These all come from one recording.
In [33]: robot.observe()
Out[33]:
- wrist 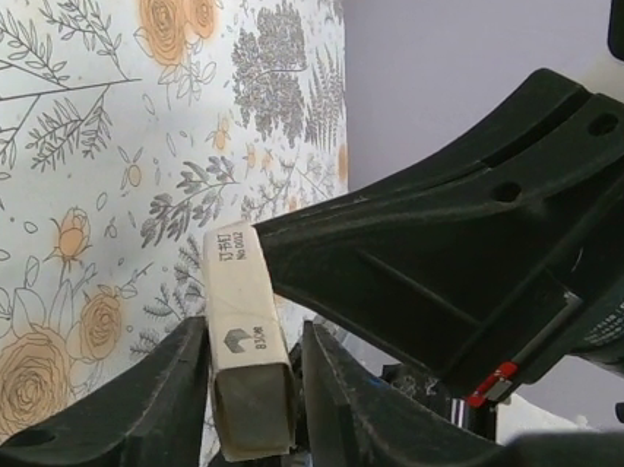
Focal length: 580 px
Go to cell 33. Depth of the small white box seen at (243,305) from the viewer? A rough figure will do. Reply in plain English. The camera sees the small white box seen at (243,305) at a depth of 13 centimeters.
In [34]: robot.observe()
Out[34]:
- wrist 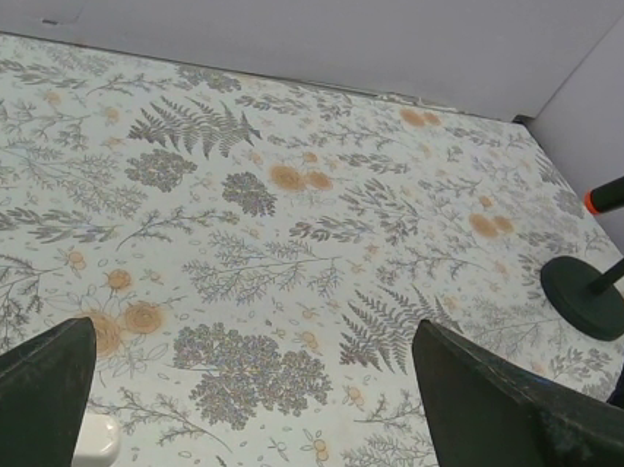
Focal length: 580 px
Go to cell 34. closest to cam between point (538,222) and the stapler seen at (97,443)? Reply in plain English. Between point (538,222) and the stapler seen at (97,443), the one closer to the camera is the stapler seen at (97,443).
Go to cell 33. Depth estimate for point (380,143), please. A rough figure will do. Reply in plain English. Seen from the camera, point (380,143) lies at a depth of 66 centimeters.
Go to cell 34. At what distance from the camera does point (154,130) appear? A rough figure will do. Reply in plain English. The z-distance from the camera to point (154,130) is 58 centimeters.
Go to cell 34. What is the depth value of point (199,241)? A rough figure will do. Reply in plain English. Along the camera's viewing axis, point (199,241) is 51 centimeters out.
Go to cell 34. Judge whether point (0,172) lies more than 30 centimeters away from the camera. Yes.
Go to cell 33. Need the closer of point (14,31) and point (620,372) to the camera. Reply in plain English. Of point (620,372) and point (14,31), the one nearer the lens is point (14,31).
